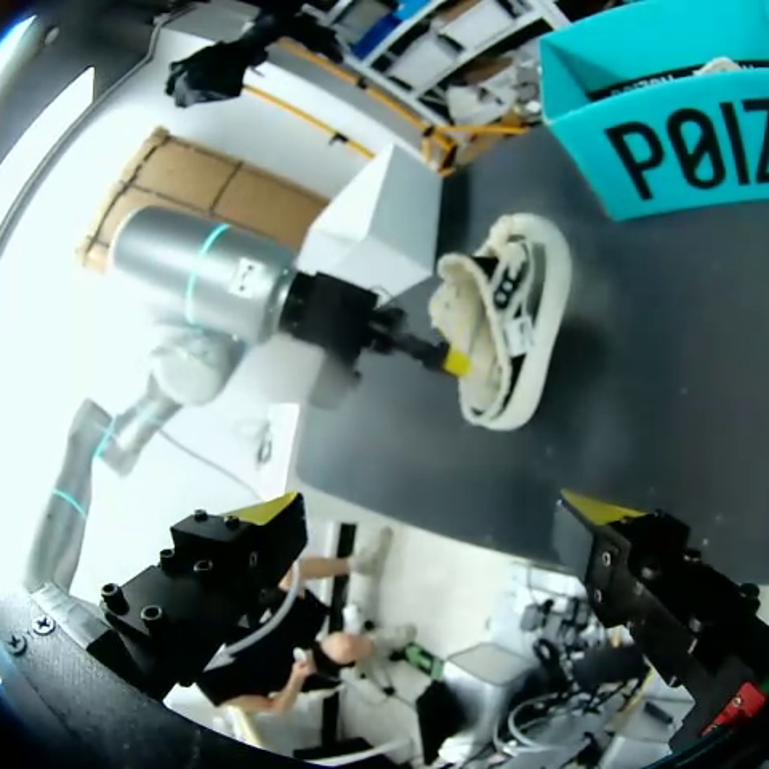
Query: Could you tell me the width of the sneaker located at (497,305) (millimeters)?
Result: 143mm
Query: how far between the sneaker located at (497,305) and the shoe located at (369,561)
Answer in millimeters.
Result: 1553mm
